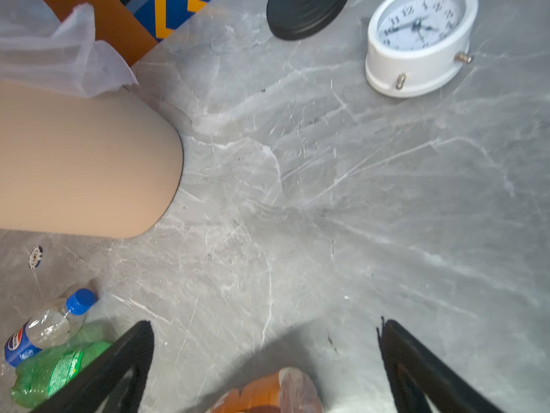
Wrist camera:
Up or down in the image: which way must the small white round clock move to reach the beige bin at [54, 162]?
Down
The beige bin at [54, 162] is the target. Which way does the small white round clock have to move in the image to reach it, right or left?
Left
